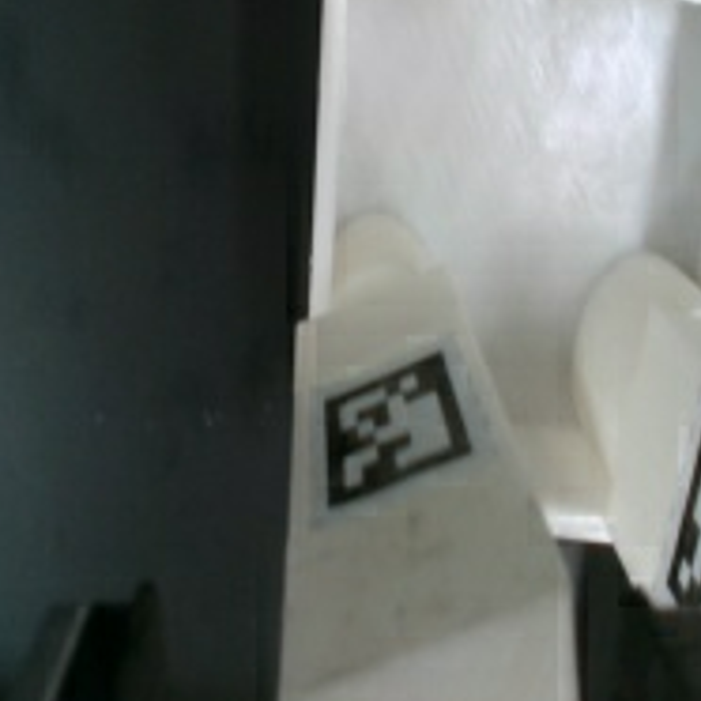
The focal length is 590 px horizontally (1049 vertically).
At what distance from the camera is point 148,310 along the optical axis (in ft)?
0.492

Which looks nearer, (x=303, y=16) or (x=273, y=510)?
(x=303, y=16)

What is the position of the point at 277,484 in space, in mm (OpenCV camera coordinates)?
(-20, 20, 162)

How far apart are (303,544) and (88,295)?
0.314 feet

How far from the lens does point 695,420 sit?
0.367ft

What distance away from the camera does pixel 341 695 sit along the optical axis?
0.062 m

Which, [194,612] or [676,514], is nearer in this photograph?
[676,514]

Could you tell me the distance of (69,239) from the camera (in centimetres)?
14.5

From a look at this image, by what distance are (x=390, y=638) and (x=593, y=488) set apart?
0.314 ft

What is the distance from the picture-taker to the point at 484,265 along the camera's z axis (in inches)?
5.96

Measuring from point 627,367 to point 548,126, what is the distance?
3.7 cm

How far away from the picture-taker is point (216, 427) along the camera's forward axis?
0.157m

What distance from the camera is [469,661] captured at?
0.202ft

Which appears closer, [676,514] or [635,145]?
[676,514]

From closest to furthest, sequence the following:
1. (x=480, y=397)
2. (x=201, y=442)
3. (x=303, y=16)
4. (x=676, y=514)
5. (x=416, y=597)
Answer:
(x=416, y=597)
(x=480, y=397)
(x=676, y=514)
(x=303, y=16)
(x=201, y=442)

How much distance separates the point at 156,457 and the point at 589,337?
11.3cm

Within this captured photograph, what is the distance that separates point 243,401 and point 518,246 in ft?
0.244

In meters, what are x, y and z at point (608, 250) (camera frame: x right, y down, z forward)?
(0.066, -0.014, 0.152)

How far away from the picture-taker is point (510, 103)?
14.3 cm

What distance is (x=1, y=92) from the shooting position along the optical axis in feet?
0.450

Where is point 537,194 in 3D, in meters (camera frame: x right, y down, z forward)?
(0.047, -0.022, 0.148)

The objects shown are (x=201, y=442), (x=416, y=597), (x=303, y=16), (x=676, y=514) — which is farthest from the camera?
(x=201, y=442)
